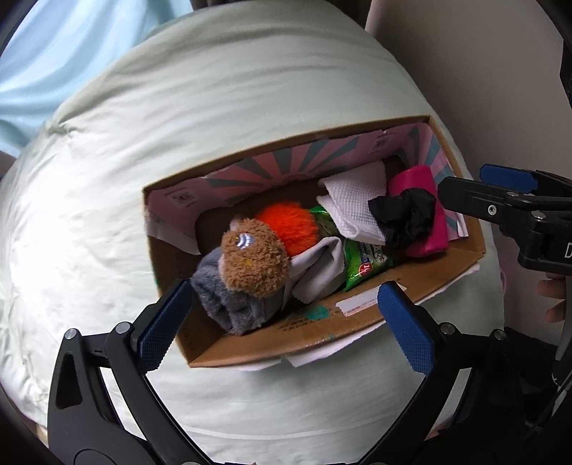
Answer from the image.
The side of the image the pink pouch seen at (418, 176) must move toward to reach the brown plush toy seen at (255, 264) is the left.
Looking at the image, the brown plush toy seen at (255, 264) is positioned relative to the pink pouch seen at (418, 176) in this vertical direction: down.
